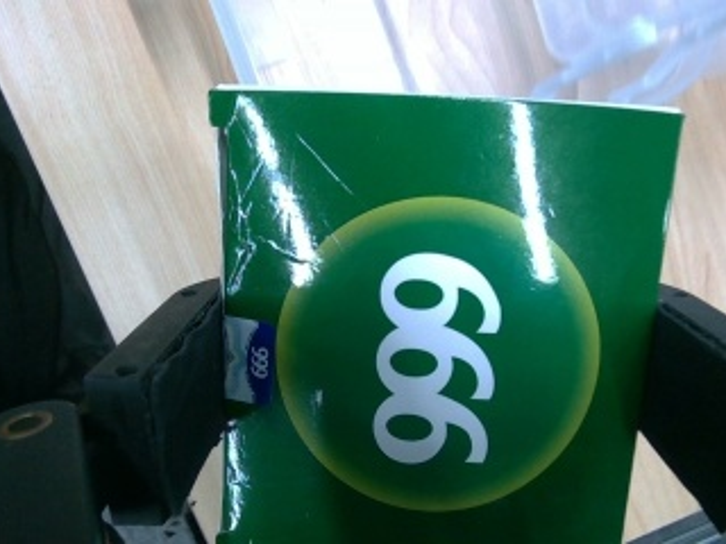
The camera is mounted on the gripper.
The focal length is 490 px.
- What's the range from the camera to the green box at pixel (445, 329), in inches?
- 3.2 inches.
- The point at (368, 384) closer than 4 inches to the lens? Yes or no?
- Yes.
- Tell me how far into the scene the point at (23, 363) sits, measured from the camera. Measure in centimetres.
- 37.6 centimetres.
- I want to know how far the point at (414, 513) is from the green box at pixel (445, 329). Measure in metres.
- 0.034 metres.
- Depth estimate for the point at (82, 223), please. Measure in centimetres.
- 28.4 centimetres.
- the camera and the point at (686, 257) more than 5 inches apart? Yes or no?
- Yes.
